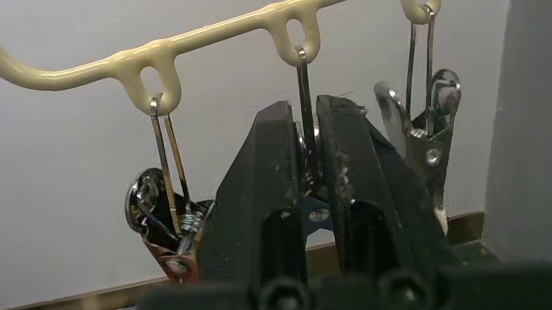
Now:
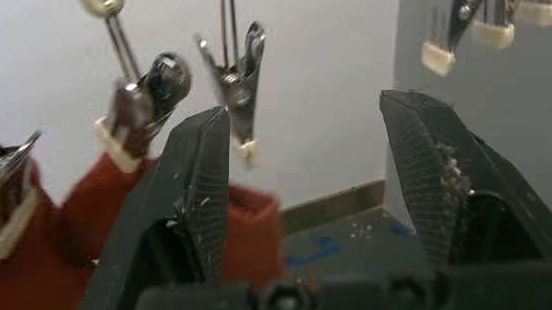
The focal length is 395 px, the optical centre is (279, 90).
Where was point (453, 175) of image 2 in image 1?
on the gripper
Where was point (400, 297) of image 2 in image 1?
on the gripper
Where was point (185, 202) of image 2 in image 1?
on the gripper
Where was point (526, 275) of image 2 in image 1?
on the gripper
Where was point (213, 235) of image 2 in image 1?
on the gripper
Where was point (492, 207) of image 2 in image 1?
on the gripper
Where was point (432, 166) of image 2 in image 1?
on the gripper
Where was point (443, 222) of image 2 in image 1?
on the gripper
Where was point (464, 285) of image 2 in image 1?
on the gripper
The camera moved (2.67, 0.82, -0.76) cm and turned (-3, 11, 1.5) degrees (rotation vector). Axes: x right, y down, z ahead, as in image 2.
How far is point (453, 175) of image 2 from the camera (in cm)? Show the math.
Same point in image 1: it moves with the camera, so can't triangulate
Depth ≈ 6.8 cm
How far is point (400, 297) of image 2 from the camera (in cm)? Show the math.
Same point in image 1: it moves with the camera, so can't triangulate
Depth ≈ 5.3 cm
